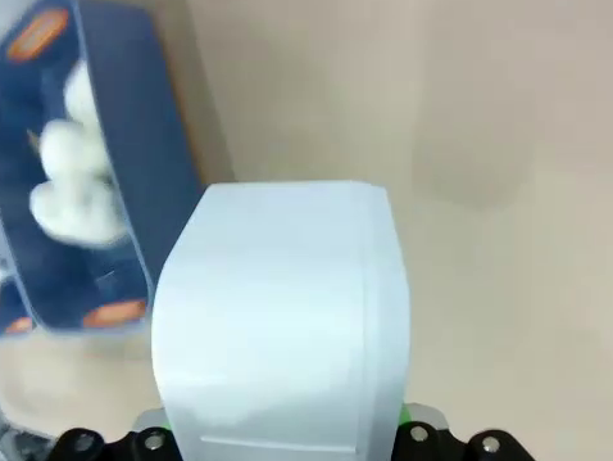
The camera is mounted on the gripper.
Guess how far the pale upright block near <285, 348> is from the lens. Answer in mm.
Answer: 74
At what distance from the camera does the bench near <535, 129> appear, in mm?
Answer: 259
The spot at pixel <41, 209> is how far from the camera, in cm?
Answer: 37.0
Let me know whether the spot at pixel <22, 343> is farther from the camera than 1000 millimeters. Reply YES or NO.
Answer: NO
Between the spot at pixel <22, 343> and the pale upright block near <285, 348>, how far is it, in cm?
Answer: 74.0
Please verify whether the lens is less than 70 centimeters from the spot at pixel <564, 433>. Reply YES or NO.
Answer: YES
